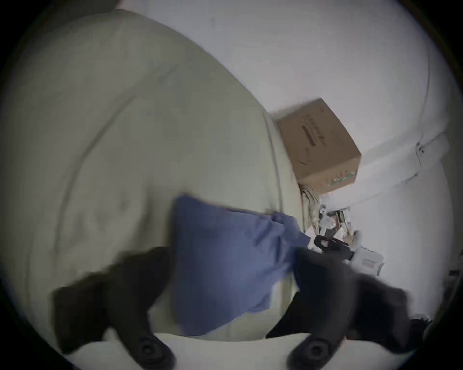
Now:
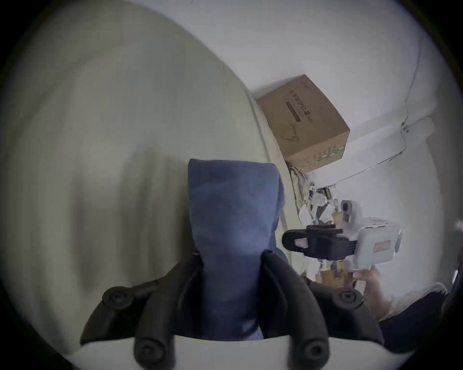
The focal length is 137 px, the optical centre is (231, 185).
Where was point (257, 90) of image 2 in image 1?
[276, 112]
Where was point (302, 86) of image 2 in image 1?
[318, 110]
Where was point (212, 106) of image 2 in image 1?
[235, 141]
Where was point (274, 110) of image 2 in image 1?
[291, 134]
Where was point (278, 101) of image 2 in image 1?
[295, 124]
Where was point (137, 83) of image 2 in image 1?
[181, 130]
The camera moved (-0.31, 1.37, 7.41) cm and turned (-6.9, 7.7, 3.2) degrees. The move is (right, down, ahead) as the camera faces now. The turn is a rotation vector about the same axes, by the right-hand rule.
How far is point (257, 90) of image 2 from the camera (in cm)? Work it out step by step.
In image 1: (276, 112)
Lens distortion: too large to triangulate
Depth by eye ≈ 88.7 cm
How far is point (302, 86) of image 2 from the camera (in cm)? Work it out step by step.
In image 1: (318, 110)
Lens distortion: too large to triangulate
Depth by eye ≈ 79.3 cm
